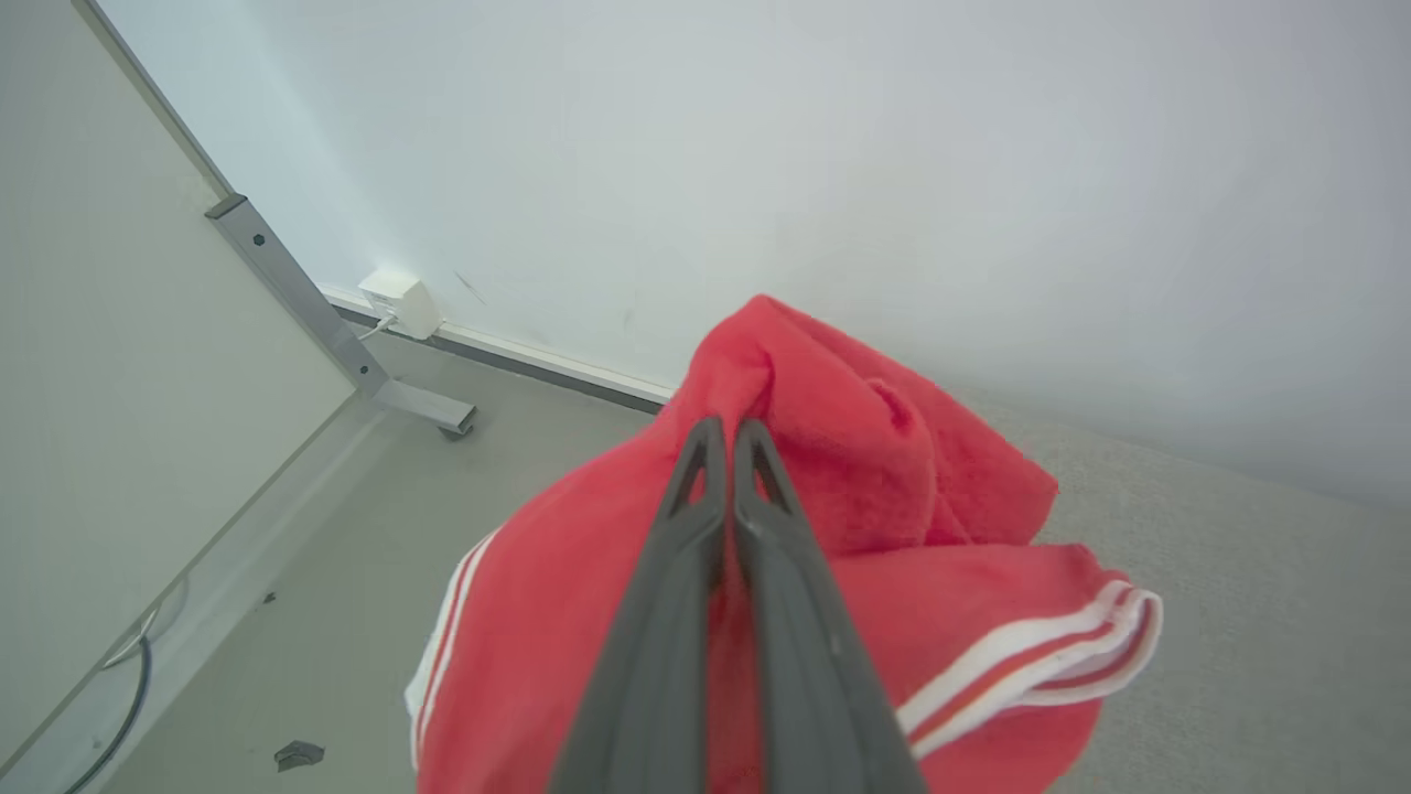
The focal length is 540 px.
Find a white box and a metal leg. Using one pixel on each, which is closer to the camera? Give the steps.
White box: at (399, 303), depth ≈ 81.3 cm
Metal leg: at (320, 308), depth ≈ 69.9 cm
Compare the depths: 69.9 < 81.3
Closer: metal leg
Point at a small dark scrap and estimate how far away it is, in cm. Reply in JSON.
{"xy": [298, 754], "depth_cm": 56.4}
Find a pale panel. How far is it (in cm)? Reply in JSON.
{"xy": [109, 386], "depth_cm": 52.9}
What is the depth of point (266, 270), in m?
0.627
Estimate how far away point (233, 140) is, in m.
0.733
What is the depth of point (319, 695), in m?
0.605
